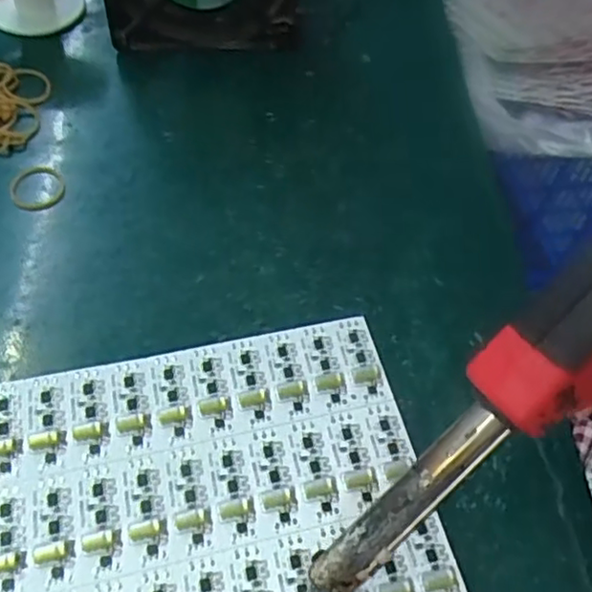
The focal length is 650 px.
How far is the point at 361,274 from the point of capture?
0.348 metres

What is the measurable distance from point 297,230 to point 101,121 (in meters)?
0.146

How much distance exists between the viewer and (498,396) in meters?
0.206

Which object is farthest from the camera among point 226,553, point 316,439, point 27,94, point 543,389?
point 27,94

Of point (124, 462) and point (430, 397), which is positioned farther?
point (430, 397)

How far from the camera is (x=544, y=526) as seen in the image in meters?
0.277

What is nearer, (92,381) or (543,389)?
(543,389)

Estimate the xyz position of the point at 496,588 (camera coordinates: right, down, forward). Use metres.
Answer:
(0.080, 0.117, 0.262)

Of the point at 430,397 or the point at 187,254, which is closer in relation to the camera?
the point at 430,397

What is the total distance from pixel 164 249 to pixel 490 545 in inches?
8.27

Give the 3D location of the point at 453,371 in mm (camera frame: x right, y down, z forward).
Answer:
(76, 36, 315)

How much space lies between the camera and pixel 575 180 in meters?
1.013

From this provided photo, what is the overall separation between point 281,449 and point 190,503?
45mm

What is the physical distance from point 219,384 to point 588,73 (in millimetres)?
846

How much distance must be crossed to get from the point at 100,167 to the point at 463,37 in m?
0.697

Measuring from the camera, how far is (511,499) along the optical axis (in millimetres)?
281

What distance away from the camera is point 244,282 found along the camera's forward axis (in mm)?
337

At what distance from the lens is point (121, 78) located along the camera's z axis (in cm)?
42.5

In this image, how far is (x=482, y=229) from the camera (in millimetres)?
364

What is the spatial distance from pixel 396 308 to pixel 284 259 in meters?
0.065

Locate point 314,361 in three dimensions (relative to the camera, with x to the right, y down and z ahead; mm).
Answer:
(9, 31, 312)

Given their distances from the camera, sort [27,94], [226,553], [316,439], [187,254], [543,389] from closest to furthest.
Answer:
[543,389] < [226,553] < [316,439] < [187,254] < [27,94]

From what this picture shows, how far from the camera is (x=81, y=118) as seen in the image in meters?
0.401
